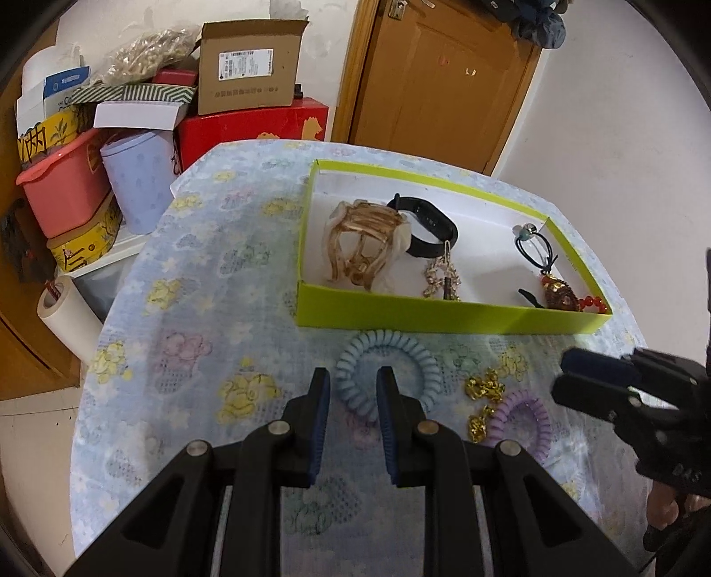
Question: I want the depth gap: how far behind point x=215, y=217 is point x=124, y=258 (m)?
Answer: Point x=124, y=258 is 0.314 metres farther back.

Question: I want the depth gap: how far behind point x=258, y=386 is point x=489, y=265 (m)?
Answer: Point x=489, y=265 is 0.092 metres farther back.

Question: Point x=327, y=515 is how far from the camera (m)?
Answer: Estimated at 0.089 metres.

